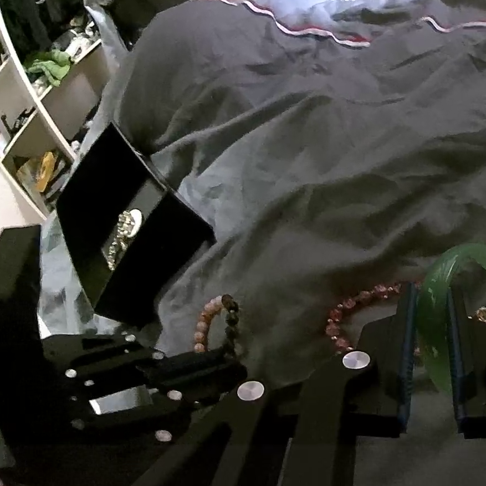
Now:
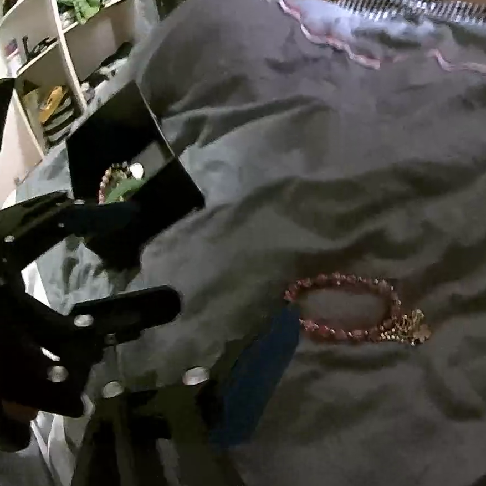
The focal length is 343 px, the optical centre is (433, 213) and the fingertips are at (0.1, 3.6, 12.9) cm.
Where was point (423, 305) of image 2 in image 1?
out of view
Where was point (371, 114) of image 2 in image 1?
[375, 97]
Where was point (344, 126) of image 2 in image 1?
[349, 116]
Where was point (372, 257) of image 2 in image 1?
[418, 258]
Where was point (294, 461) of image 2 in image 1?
out of view
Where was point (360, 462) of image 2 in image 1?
out of view
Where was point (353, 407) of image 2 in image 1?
[432, 434]
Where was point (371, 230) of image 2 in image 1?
[408, 227]
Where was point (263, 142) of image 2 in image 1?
[263, 153]
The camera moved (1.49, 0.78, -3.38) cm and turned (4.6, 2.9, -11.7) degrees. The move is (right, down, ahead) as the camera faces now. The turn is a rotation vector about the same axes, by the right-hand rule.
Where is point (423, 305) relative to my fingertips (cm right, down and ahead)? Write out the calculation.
Same point in image 1: out of view, so can't triangulate
Depth ≈ 21.8 cm
Right of the camera ≈ -0.6 cm
Down from the camera ≈ 6.0 cm
From the fingertips = (right, down, depth) - fingertips = (-0.6, 6.0, 21.8) - (0.1, 3.6, 12.9) = (-0.7, 2.4, 8.9) cm
Between the fingers? no
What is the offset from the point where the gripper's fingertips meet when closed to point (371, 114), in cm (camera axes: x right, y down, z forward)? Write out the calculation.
Same point in image 1: (375, 97)
Lens distortion: small
Without the rotation = (375, 97) rotated by (-4.6, -2.9, 11.7) degrees = (380, 115)
Parallax in x = 380 - 371 = 9 px, too small to triangulate
Depth ≈ 31.9 cm
Right of the camera ≈ -6.0 cm
Down from the camera ≈ -9.5 cm
From the fingertips = (right, down, depth) - fingertips = (-6.0, -9.5, 31.9) - (0.1, 3.6, 12.9) = (-6.1, -13.1, 19.0) cm
Between the fingers? no
